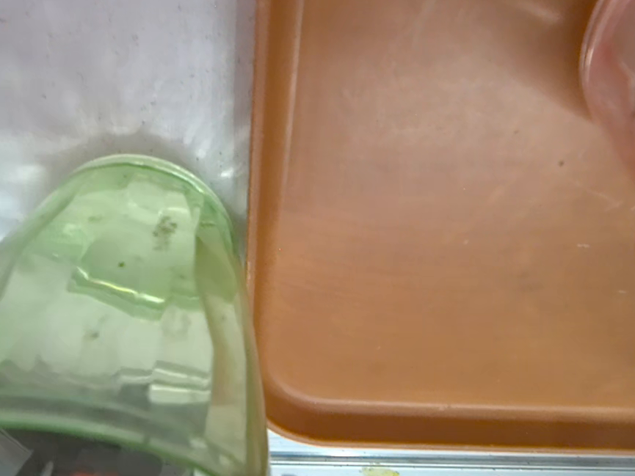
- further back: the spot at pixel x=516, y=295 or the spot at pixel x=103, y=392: spot at pixel x=516, y=295
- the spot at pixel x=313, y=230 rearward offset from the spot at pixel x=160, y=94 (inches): 1.0
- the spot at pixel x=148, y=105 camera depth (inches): 4.5
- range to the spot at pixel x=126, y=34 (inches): 4.1
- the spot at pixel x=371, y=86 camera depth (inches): 4.6
